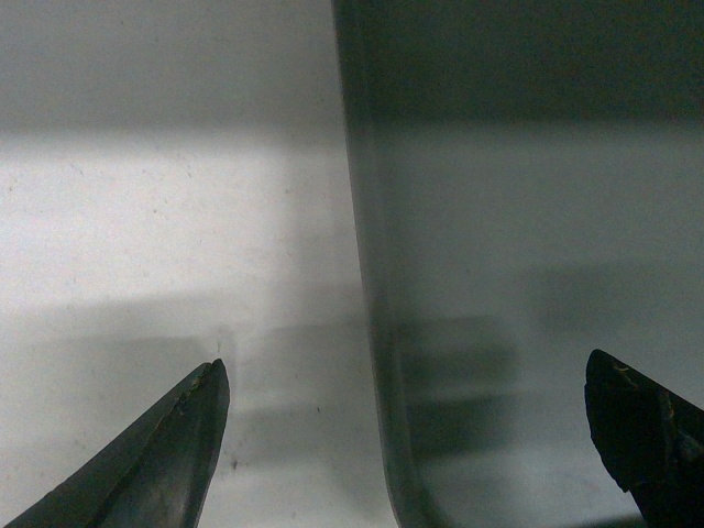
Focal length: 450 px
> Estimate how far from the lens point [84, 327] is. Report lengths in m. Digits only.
0.110
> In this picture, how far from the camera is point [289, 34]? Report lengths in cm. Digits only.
13.0
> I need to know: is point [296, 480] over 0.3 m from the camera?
No.
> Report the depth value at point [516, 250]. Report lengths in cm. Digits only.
12.5
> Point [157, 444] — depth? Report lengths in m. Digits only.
0.073
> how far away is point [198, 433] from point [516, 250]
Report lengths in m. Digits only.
0.094
